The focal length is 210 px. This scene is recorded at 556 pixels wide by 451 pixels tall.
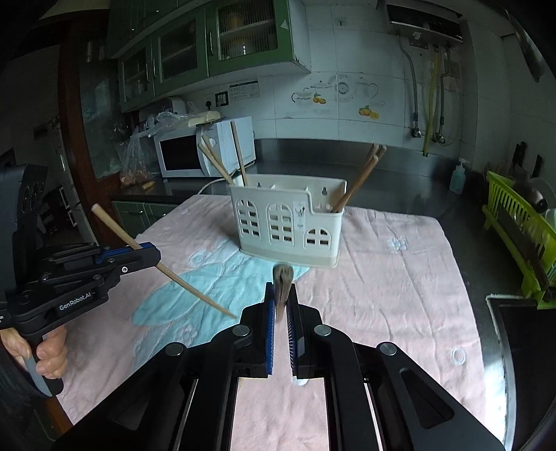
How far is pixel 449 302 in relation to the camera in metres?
0.264

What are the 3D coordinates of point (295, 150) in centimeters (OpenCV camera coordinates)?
(9.3, -45.0, 105.5)

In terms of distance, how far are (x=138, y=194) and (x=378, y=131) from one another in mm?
1230

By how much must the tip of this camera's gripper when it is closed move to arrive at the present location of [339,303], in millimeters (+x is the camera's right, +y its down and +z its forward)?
(94, 66, 176)

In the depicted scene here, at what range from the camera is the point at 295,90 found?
88.9cm

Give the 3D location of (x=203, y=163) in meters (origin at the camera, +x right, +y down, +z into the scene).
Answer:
(-0.321, -0.316, 0.858)

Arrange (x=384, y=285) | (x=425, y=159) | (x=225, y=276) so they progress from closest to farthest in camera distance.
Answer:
(x=384, y=285) < (x=225, y=276) < (x=425, y=159)

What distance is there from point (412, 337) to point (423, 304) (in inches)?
2.74

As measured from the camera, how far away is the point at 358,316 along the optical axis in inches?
11.09

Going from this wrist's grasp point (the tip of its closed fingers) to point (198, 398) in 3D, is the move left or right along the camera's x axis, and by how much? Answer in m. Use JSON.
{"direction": "left", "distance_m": 0.023}

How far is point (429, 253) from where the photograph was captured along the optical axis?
372mm

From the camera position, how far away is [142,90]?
31.64 inches

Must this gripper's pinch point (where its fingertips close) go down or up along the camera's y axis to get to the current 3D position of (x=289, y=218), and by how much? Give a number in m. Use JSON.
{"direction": "up", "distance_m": 0.065}

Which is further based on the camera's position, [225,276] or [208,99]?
[208,99]

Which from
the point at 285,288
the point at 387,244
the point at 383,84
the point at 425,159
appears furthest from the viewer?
the point at 425,159

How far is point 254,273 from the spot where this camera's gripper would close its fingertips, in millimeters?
252

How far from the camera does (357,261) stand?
0.381 meters

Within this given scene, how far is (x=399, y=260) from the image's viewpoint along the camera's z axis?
369 millimetres

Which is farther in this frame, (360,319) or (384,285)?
(384,285)

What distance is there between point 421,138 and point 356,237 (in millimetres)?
795

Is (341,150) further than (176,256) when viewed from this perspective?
Yes

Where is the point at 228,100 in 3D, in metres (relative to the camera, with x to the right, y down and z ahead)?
(-0.277, -0.768, 1.013)

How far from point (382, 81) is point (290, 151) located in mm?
618

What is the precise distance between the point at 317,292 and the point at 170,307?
0.247 m

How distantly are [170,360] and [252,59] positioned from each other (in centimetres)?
89.1

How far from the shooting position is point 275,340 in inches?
10.37

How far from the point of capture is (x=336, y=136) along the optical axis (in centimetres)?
96.1
